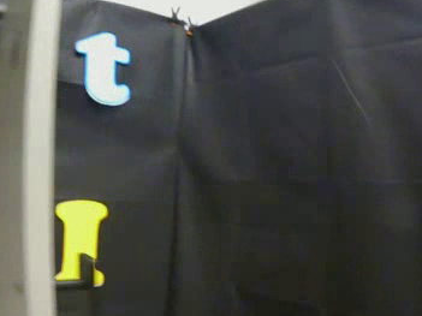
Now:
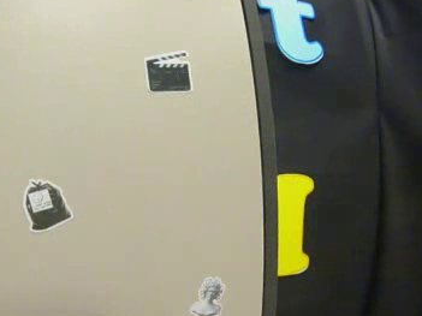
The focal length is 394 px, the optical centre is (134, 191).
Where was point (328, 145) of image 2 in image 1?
[127, 177]
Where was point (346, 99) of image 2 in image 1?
[151, 136]
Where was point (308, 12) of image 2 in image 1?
[123, 58]
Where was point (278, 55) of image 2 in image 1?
[83, 96]
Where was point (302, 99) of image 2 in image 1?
[108, 135]
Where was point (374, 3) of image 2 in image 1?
[193, 50]
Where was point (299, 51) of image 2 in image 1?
[106, 93]
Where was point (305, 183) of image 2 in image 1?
[100, 209]
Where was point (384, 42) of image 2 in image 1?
[192, 87]
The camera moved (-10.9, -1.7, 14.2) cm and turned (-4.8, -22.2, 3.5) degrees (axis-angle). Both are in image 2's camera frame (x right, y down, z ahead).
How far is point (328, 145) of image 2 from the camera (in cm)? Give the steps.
In image 1: (127, 177)
Lens distortion: too large to triangulate
Estimated depth ≈ 91.5 cm
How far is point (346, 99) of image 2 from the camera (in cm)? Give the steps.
In image 1: (151, 136)
Lens distortion: too large to triangulate
Estimated depth ≈ 91.3 cm
